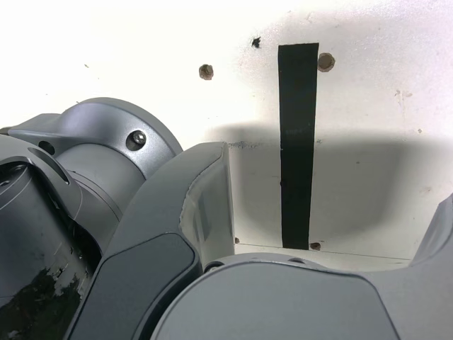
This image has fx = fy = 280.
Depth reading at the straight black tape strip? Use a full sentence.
The distance between the camera and the straight black tape strip comes out to 0.170 m.
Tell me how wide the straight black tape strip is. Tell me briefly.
The straight black tape strip measures 0.020 m across.
